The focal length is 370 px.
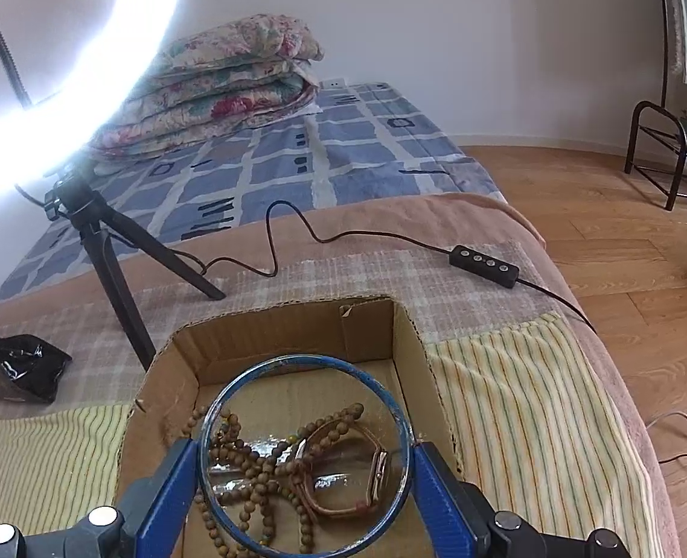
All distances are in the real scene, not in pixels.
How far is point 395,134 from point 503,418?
0.679 metres

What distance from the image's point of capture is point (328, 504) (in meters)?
0.190

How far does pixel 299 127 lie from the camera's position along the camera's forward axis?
88.1 cm

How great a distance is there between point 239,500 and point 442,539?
0.558 ft

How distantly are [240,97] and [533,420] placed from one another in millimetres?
994

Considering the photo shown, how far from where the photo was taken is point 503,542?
6.1 cm

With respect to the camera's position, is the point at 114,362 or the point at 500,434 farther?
the point at 114,362

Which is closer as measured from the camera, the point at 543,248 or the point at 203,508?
the point at 203,508

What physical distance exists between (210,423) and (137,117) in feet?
3.471

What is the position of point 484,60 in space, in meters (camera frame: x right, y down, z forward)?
(0.604, -0.939, 1.284)

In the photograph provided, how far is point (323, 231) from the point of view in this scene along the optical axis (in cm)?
43.5

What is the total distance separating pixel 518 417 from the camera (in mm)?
220

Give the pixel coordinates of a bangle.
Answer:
[304, 373]

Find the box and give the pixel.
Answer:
(412, 348)

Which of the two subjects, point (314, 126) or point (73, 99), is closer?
point (73, 99)

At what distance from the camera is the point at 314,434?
204 millimetres

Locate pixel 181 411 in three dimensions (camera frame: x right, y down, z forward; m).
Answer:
(-0.116, 0.092, 0.235)

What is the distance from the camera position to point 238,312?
24.4cm

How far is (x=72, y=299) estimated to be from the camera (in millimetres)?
418
